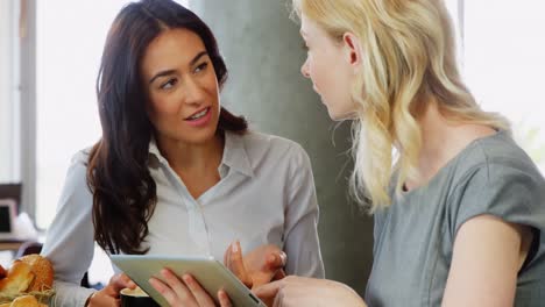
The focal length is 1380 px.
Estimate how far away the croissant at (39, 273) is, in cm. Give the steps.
Edges: (36, 254), (36, 291)
True size ≈ 5.2 cm
Size in the image = 291 − 254 = 37 px
Distance = focal length × true size ÷ size in the image = 1380 × 5.2 ÷ 37 = 193.9 cm
